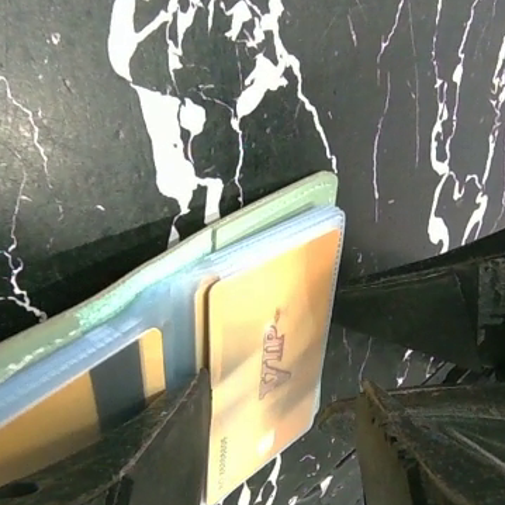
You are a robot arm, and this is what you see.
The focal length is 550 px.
* **end effector approach offset of the gold-orange credit card located at [267, 311] (mm):** 21
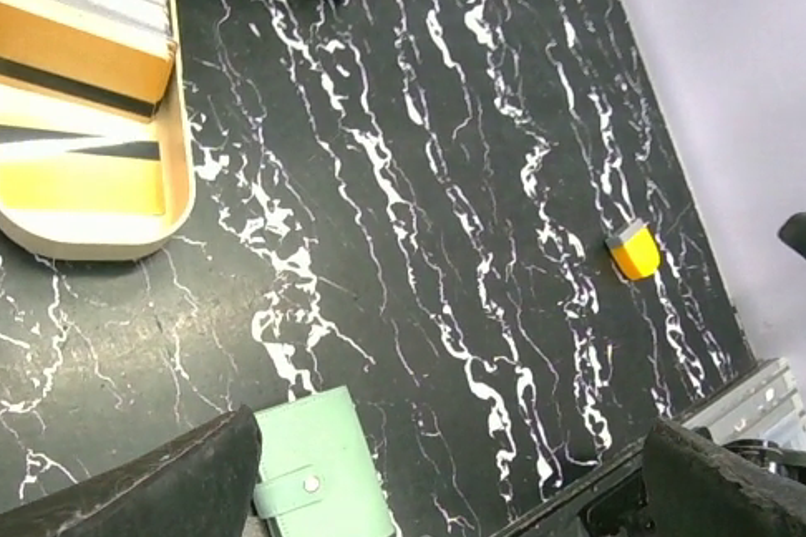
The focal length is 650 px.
* **end effector approach offset of the green wallet located at [319, 494] (mm):** 107
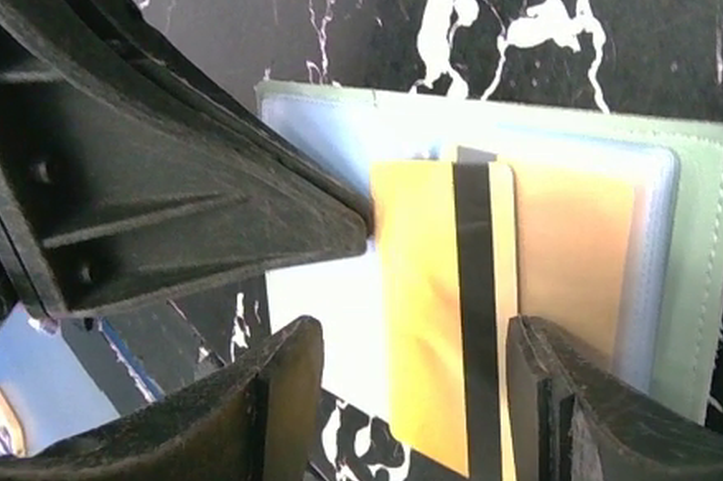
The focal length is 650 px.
* **end effector approach offset of the gold credit card located at [445, 226] (mm):** 27
